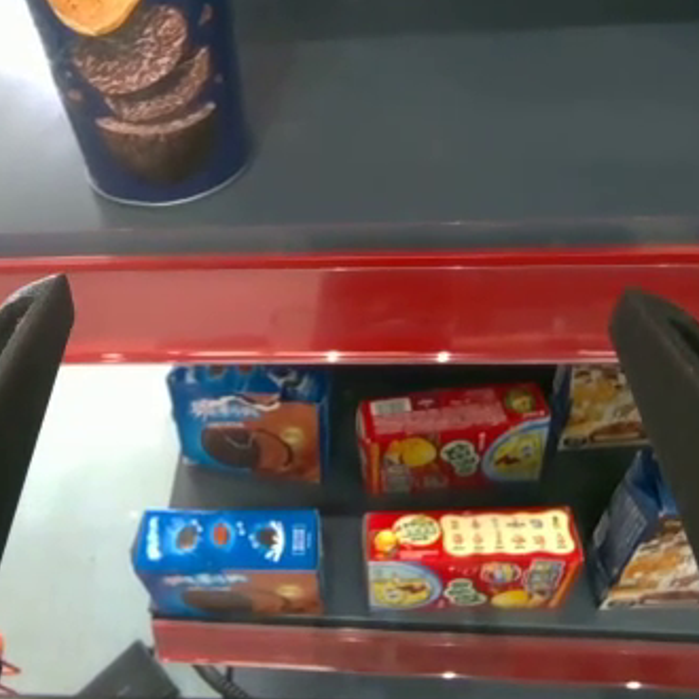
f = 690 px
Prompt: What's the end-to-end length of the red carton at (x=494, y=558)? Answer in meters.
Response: It's 0.147 m long.

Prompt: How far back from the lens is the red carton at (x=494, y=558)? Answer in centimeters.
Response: Maybe 47.9 cm.

